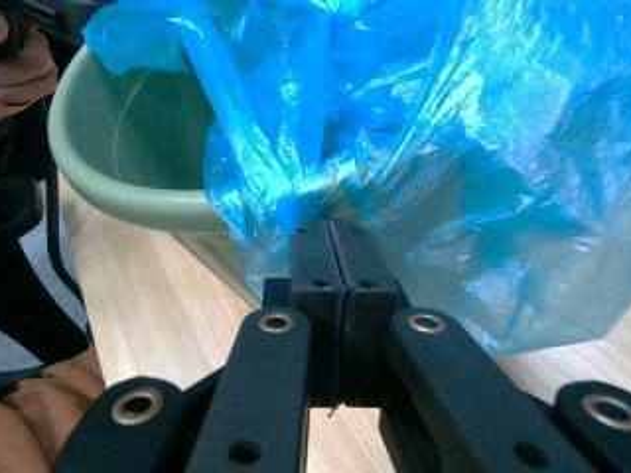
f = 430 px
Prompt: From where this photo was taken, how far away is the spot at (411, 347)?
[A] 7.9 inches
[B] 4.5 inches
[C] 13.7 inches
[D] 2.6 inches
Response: [D] 2.6 inches

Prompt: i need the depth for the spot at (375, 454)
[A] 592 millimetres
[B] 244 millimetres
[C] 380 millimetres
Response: [B] 244 millimetres

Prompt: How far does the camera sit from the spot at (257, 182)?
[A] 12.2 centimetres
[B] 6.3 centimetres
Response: [A] 12.2 centimetres

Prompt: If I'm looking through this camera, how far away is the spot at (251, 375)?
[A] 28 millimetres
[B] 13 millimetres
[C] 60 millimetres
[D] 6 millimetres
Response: [C] 60 millimetres

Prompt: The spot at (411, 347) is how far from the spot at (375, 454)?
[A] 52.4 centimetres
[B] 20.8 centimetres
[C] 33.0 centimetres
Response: [B] 20.8 centimetres

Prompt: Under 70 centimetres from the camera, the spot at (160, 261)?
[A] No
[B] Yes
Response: [B] Yes

